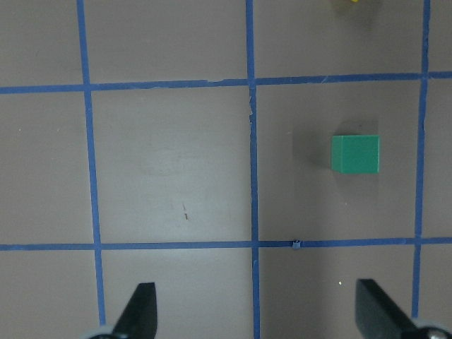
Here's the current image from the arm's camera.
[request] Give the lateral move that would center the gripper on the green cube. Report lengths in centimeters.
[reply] 15.0 centimetres to the right.
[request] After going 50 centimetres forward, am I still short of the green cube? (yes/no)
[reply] No.
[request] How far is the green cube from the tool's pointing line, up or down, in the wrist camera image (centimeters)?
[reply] 4.9 centimetres up.
